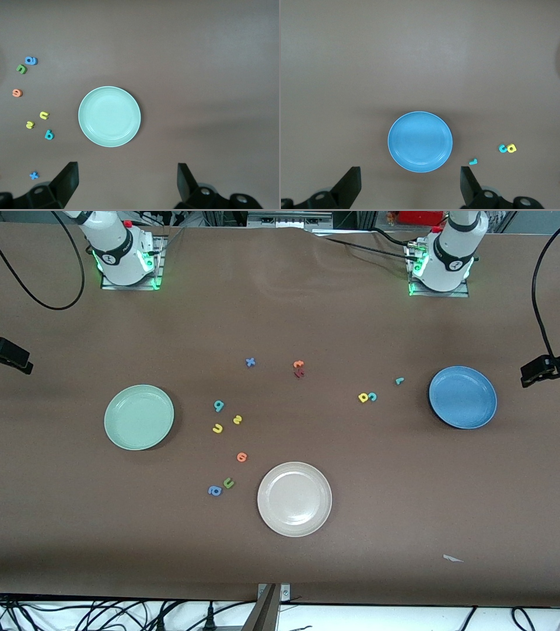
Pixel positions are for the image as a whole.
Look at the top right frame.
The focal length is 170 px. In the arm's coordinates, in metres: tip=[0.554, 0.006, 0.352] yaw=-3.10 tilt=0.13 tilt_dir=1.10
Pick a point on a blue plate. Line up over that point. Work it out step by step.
Blue plate: at (419, 141)
Spot straight below the gripper: (425, 103)
Gap right in the image ~ -0.020 m
Gap up in the image ~ -0.120 m
Image right, in the arm's axes = (cos(yaw), sin(yaw)) = (cos(-3.10), sin(-3.10)) = (-0.999, -0.042)
Image up, in the arm's axes = (-sin(yaw), cos(yaw)) = (0.042, -0.999)
Move = gap right * image right + gap up * image up = -0.020 * (-0.999, -0.042) + (-0.120) * (0.042, -0.999) = (0.015, 0.121) m
New position = tip + move = (0.554, 0.006) + (0.015, 0.121) = (0.569, 0.127) m
Length of the move = sqrt(0.015**2 + 0.121**2) = 0.122 m
Lined up before the move (within 0.02 m)? 0.122 >= 0.02, so no
